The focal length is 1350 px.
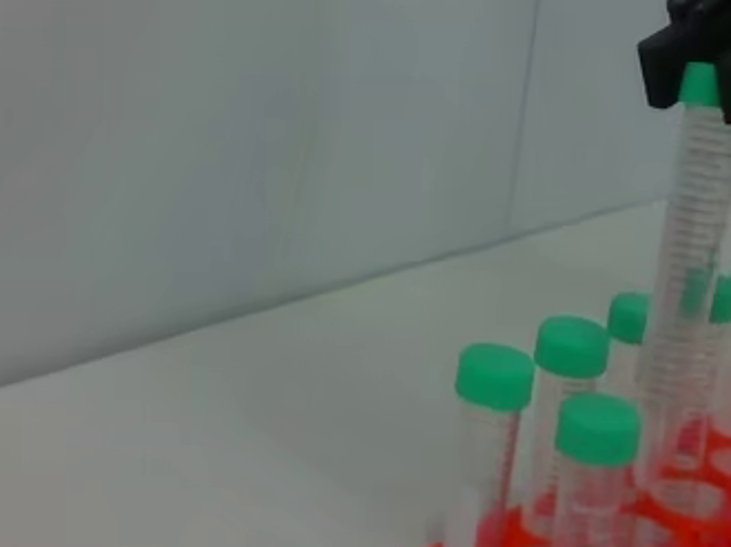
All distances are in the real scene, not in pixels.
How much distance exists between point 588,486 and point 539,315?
1.196 feet

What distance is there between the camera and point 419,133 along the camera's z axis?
28.26 inches

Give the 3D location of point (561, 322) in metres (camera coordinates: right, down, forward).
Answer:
(0.056, 0.014, 0.391)

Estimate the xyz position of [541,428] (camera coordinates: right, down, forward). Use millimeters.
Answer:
(51, 45, 396)

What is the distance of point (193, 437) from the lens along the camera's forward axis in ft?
1.801

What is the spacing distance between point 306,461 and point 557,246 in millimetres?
312

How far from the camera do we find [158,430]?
0.549 meters

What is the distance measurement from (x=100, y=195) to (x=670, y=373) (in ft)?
0.921

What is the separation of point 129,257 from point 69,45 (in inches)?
4.22

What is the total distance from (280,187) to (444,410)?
14.3cm

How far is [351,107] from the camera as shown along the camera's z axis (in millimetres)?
675

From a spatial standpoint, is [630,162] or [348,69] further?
[630,162]

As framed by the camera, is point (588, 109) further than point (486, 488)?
Yes

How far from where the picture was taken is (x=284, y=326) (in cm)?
65.7

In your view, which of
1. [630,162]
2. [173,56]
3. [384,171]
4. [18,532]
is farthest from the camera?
[630,162]

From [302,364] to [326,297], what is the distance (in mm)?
81

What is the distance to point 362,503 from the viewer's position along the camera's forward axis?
518 millimetres

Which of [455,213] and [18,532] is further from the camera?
[455,213]

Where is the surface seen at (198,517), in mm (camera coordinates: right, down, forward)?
(-61, 89, 495)

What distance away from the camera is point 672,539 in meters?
0.415

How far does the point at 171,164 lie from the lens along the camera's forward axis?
0.607 meters

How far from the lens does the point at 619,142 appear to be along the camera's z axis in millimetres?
855

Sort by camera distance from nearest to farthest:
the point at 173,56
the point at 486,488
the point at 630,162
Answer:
the point at 486,488
the point at 173,56
the point at 630,162
